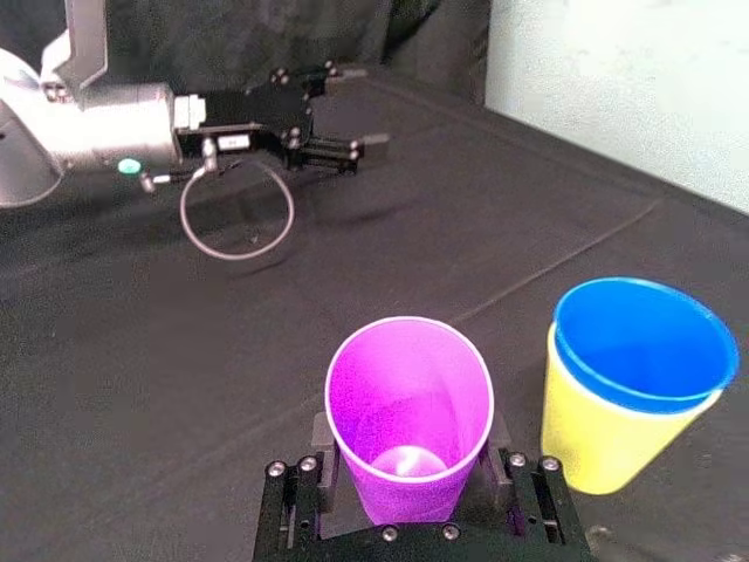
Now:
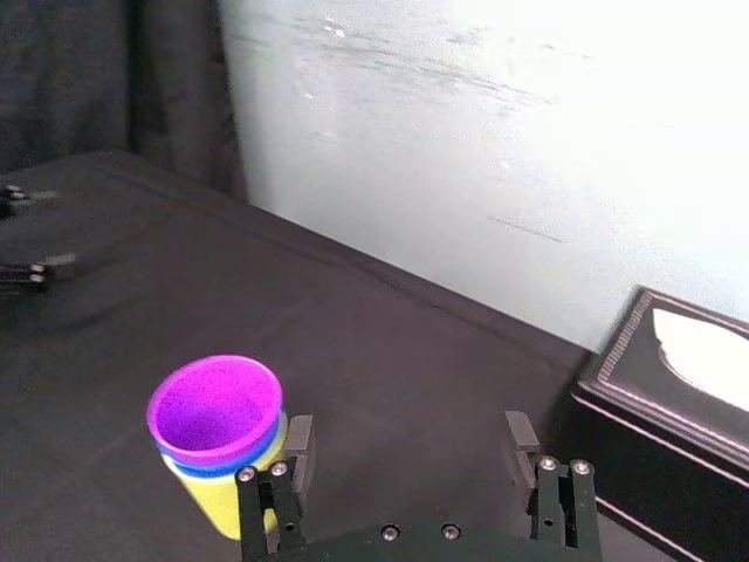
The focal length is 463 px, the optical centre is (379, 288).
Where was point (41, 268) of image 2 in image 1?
[357, 146]
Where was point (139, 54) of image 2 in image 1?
out of view
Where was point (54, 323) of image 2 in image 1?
[336, 215]
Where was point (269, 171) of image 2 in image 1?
[509, 100]
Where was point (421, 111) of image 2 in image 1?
out of view
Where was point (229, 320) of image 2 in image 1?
[520, 237]
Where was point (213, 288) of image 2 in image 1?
[495, 202]
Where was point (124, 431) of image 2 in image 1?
hidden
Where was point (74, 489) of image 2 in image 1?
hidden
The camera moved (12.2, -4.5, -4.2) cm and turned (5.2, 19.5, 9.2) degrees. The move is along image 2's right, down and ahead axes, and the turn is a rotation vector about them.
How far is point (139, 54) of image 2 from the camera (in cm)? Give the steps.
Match in image 1: out of view, so can't triangulate
Depth by eye ≈ 75.8 cm
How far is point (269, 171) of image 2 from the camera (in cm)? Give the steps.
Match in image 1: (509, 100)
Lens distortion: small
Without the rotation = (509, 100) rotated by (-5.2, -19.5, -9.2) degrees = (321, 147)
Disparity in x = 321 - 269 = 52 px
Pixels from centre = 321 - 379 = -58 px
Depth = (focal length * move right - pixels from centre * move ahead) / disparity = (463 * 12.2 - (-58) * (-4.2)) / 52 = (5648.6 - 243.6) / 52 = 5405 / 52 = 103.9 cm
